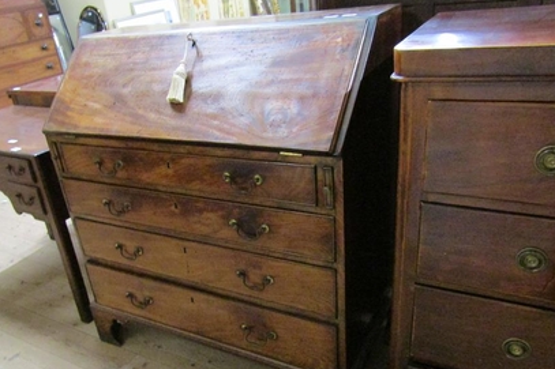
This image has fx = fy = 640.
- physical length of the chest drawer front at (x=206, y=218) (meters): 0.81
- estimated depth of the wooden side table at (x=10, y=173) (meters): 2.40
